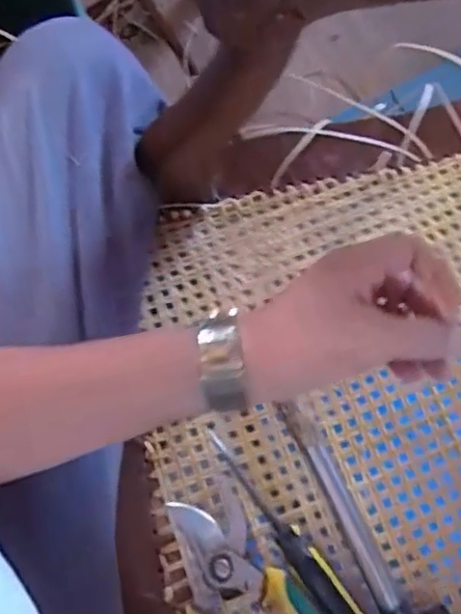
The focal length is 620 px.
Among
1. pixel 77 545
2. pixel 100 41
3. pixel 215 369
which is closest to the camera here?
pixel 215 369

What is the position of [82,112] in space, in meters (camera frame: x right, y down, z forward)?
(-0.106, -0.140, 0.436)

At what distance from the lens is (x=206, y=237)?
517 mm

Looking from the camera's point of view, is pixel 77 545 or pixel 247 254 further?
pixel 247 254

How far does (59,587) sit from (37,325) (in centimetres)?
17.2

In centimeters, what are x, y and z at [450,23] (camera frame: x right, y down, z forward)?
(40.5, -52.0, 108.3)

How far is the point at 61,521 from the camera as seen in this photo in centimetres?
40.3

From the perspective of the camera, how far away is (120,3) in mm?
1123

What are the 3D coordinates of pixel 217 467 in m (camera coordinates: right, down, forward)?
(-0.009, 0.120, 0.479)

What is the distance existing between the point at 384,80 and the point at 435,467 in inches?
35.07

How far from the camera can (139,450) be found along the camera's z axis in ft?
1.580

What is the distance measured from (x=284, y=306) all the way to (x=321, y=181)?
205 millimetres

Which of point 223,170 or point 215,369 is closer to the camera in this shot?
point 215,369

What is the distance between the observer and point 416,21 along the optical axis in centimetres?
107.9

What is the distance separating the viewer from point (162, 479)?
47.8 cm

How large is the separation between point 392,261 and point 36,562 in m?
0.285

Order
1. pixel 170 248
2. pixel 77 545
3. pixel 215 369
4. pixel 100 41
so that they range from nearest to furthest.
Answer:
pixel 215 369 → pixel 77 545 → pixel 100 41 → pixel 170 248

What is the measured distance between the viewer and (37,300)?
1.481ft

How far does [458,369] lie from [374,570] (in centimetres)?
16.2

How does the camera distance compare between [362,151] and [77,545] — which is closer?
[77,545]

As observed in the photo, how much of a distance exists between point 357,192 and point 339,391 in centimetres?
17.0

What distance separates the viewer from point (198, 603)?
44.8 centimetres

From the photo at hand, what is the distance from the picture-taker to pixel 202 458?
1.579 ft
